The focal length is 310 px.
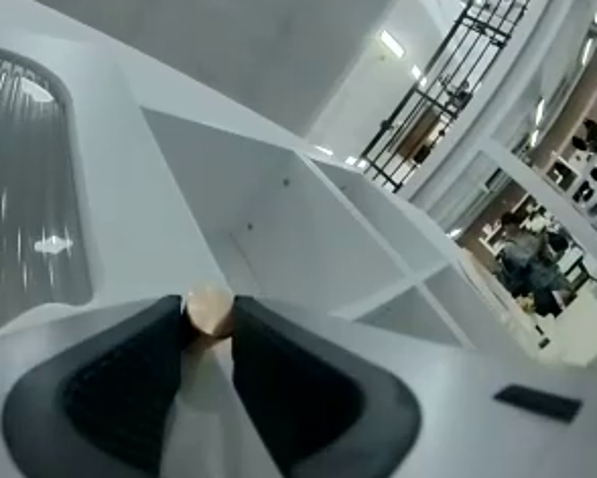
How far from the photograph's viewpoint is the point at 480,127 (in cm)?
403.2

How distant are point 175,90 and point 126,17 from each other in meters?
3.50

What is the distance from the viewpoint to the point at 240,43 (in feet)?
14.30

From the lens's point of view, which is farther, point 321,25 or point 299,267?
point 321,25

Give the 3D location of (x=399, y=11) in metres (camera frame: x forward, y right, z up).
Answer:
(4.782, 2.123, 3.940)

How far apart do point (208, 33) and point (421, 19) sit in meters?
4.26

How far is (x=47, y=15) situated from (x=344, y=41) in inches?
211.50

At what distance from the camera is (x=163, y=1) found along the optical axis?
3156mm

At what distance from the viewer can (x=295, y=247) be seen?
59.7cm

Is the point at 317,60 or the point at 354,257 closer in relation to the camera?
the point at 354,257

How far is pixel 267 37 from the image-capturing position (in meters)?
4.48

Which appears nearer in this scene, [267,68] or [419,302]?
[419,302]

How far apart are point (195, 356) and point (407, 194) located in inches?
185.00

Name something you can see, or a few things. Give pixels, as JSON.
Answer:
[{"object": "small tan door knob", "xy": [208, 308]}]

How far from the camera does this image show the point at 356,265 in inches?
20.86

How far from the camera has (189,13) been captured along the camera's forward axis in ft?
11.54

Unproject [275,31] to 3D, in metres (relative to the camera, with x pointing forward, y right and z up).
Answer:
(4.451, -0.216, 3.441)

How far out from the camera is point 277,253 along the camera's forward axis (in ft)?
2.04
